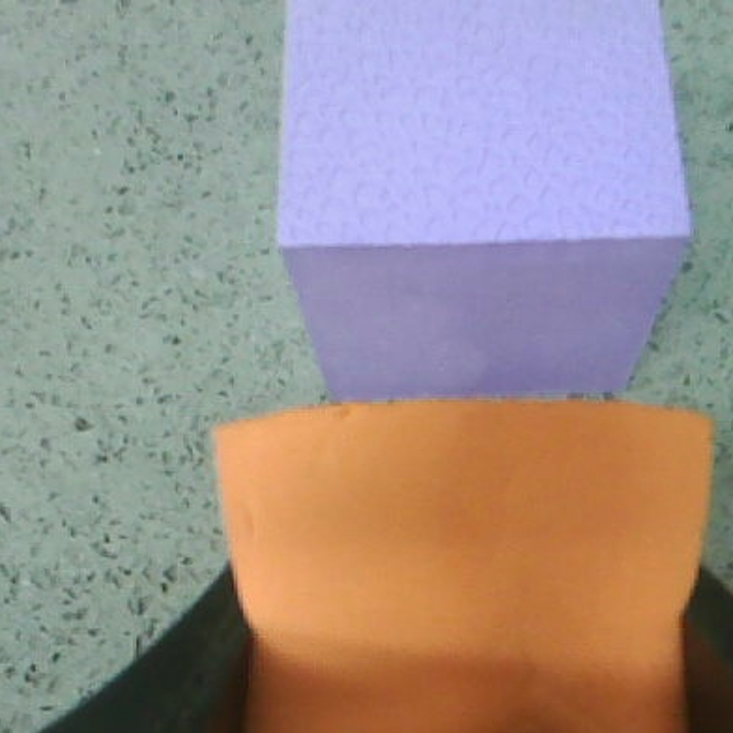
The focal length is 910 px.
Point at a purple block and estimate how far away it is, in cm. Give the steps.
Pixel: (485, 214)
Opposite edges: (281, 199), (687, 199)
Size in the image = 687 - 281 = 406 px
True size ~ 5.9 cm
Distance from the camera = focal length * true size / size in the image = 910 * 5.9 / 406 = 13.2 cm
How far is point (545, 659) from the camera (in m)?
0.097
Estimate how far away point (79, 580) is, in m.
0.173
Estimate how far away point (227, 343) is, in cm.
19.2
